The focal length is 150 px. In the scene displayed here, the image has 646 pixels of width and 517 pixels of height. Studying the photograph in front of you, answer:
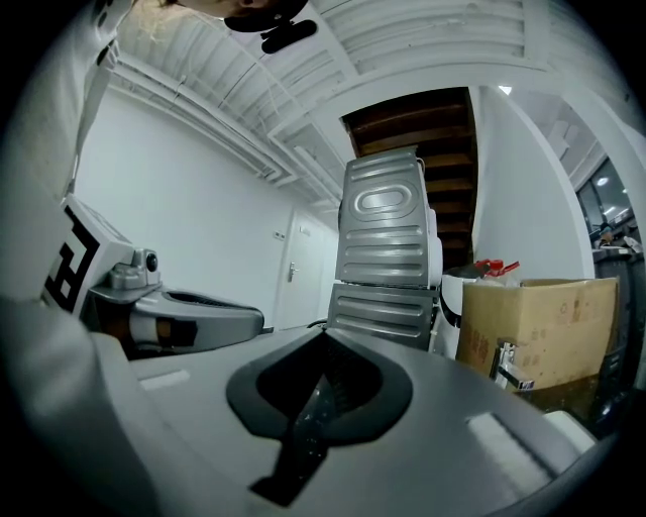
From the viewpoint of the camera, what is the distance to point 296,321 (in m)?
2.50

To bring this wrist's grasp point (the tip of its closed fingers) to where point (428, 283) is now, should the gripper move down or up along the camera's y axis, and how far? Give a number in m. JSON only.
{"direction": "down", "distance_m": 0.065}

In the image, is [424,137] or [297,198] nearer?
[424,137]

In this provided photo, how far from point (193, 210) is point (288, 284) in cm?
165.6

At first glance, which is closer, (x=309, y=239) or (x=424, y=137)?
(x=424, y=137)

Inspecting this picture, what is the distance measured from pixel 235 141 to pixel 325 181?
1.28 m

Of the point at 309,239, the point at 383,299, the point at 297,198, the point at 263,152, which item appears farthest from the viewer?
the point at 309,239

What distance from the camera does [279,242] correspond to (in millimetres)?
2268

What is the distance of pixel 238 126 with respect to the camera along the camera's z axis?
118.2cm

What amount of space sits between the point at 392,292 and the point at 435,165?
144.9cm

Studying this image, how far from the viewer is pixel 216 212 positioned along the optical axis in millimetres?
1502

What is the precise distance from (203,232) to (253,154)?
1073mm

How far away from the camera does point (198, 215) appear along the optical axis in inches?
52.59

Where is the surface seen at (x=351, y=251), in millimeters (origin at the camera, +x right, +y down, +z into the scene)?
(131, -17, 788)

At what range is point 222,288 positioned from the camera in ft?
5.12

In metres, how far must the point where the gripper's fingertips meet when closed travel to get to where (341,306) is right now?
0.68

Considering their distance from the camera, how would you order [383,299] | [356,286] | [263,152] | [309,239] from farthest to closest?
[309,239]
[263,152]
[356,286]
[383,299]

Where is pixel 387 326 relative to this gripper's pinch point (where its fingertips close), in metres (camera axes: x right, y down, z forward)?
(0.274, 0.263, 0.510)

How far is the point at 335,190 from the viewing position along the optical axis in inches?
89.28

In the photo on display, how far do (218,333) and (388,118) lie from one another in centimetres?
179.0

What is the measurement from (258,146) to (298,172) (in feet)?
2.09

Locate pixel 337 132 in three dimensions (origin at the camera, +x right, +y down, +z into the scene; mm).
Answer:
(111, -1242, 1307)

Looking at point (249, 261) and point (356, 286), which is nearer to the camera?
point (356, 286)

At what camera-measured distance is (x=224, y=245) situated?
1.60m

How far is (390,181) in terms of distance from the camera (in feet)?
2.49

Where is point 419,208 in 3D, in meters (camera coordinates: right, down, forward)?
(0.443, -0.223, 0.650)

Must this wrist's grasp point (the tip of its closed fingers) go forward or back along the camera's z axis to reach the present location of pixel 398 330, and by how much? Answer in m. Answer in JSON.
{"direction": "forward", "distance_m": 0.481}
